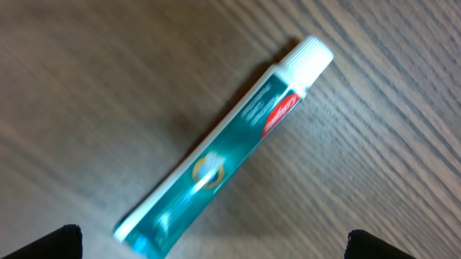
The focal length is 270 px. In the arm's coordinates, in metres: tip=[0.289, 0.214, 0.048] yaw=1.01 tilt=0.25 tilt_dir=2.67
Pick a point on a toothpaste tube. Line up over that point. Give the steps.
Toothpaste tube: at (151, 228)
Where the gripper would land: (216, 193)
Error right in the image ≈ -0.035 m
Error up in the image ≈ -0.025 m
Image right, in the arm's axes = (cos(yaw), sin(yaw)) = (cos(1.01), sin(1.01)) = (0.532, 0.847)
Image up, in the arm's axes = (-sin(yaw), cos(yaw)) = (-0.847, 0.532)
Move = error right × image right + error up × image up = -0.035 × (0.532, 0.847) + (-0.025) × (-0.847, 0.532) = (0.003, -0.043) m
Target = tip + move = (0.289, 0.214) + (0.003, -0.043) = (0.292, 0.171) m
Distance to move = √(0.003² + (-0.043)²) = 0.043 m
Lined up before moving (within 0.02 m)? 0.043 ≥ 0.02, so no
